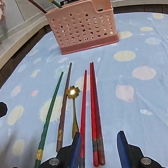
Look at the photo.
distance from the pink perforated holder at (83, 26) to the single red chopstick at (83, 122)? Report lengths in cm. 27 centimeters.
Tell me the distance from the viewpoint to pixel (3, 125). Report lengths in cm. 27 centimeters.
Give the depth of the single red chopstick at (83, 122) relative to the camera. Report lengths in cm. 21 centimeters.
